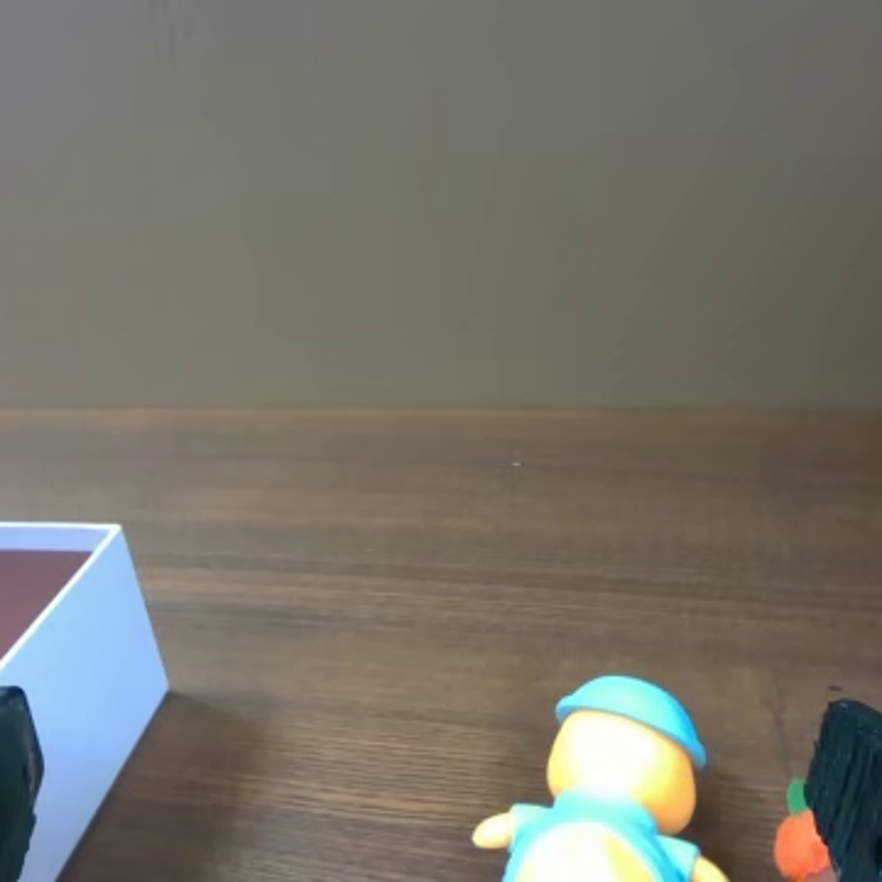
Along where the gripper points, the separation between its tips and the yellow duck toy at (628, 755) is 5.1 in.
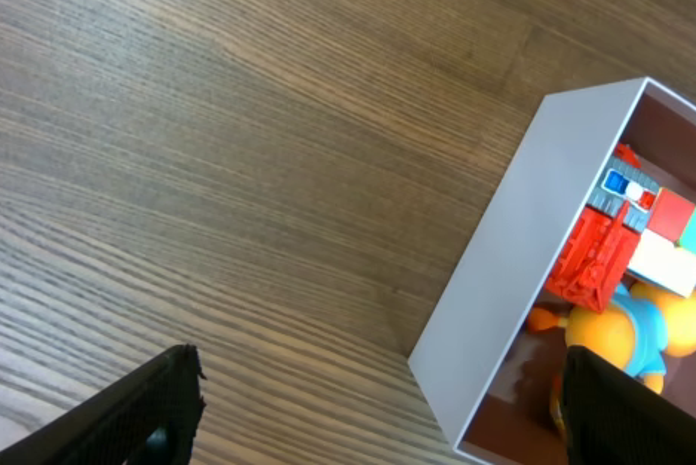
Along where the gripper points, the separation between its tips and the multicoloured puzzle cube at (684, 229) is 6.4 in.
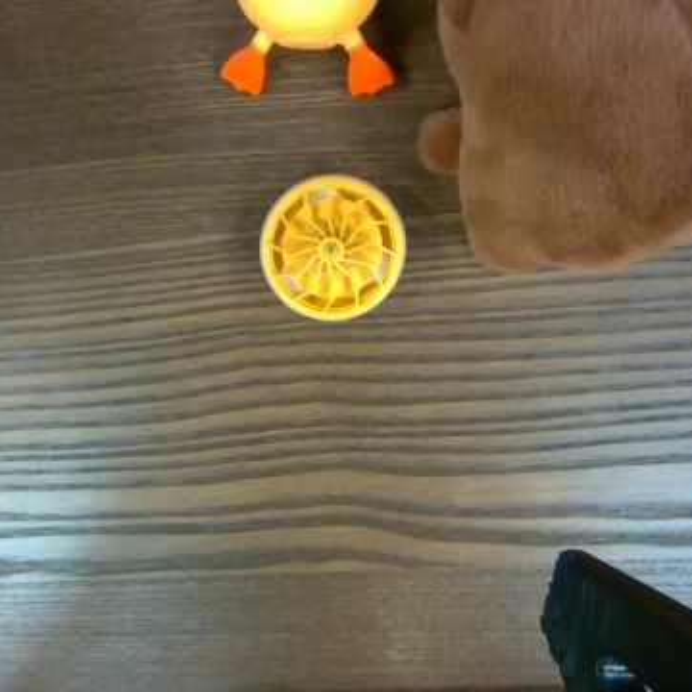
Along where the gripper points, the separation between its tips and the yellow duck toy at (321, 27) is 6.0 in.
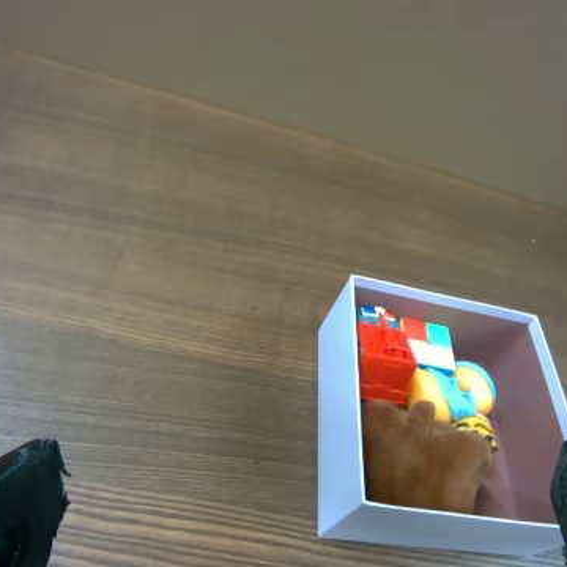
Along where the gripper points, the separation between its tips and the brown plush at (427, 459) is 8.0 in.
